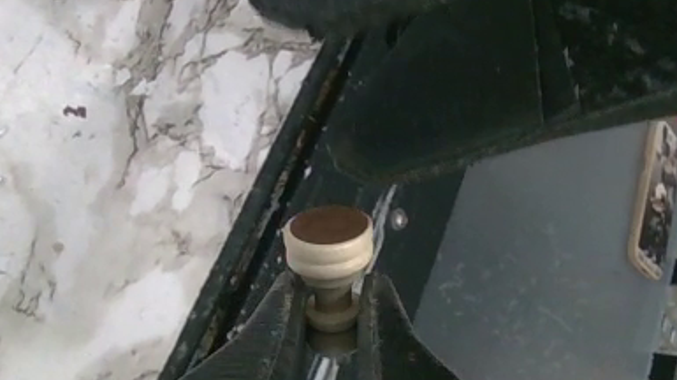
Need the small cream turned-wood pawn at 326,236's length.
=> Approx. 2.3 cm.
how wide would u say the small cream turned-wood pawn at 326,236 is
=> Approx. 1.3 cm.
